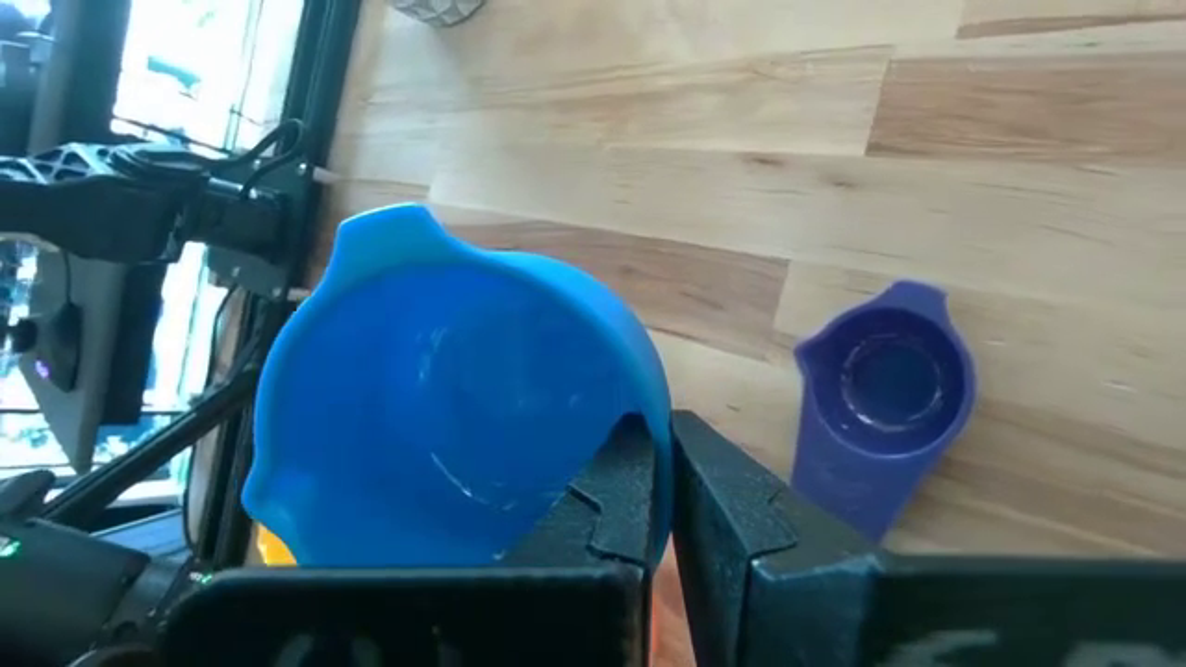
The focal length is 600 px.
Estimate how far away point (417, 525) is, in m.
0.126
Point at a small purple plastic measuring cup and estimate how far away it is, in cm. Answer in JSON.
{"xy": [886, 369], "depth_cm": 21.0}
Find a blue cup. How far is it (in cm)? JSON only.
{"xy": [464, 364], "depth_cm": 13.1}
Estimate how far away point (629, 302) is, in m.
0.302
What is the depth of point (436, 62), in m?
0.440
